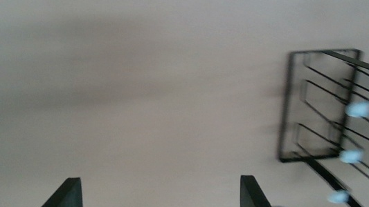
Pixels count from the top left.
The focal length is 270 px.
Would the gripper have to move left or right to meet the holder near (316, 112)?
Answer:
right
Need depth of the holder near (316, 112) from the camera. Measure in metres. Leave out the unit.
Answer:
0.512
